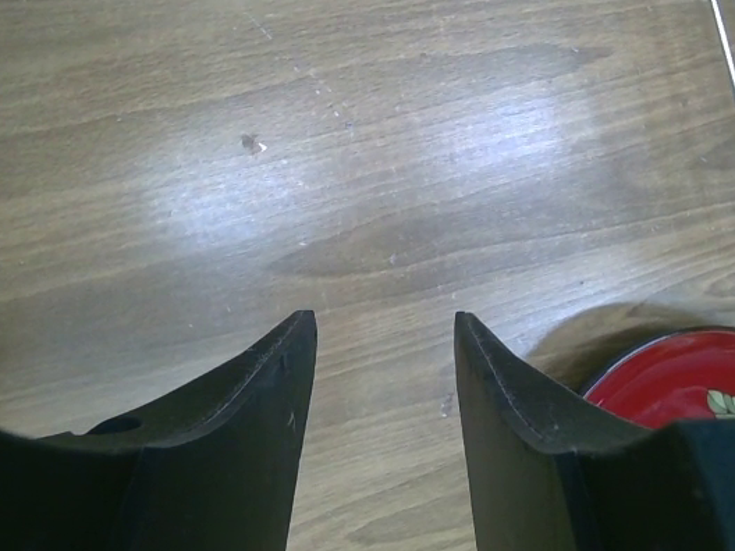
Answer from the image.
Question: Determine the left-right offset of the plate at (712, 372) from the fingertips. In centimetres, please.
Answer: right 15.1

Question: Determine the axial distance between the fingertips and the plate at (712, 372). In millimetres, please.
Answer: 41

